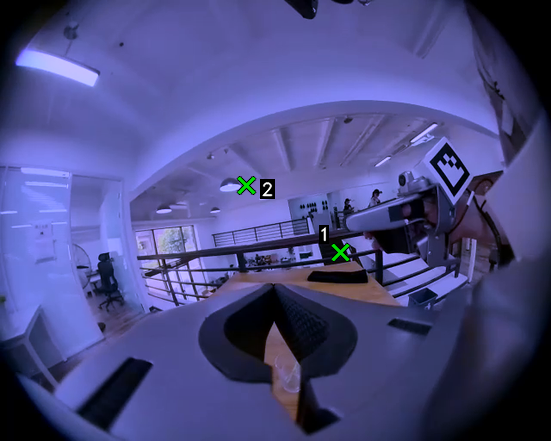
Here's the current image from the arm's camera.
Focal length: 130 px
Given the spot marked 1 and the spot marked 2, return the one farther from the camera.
The spot marked 2.
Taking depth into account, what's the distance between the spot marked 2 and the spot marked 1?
6.06 m.
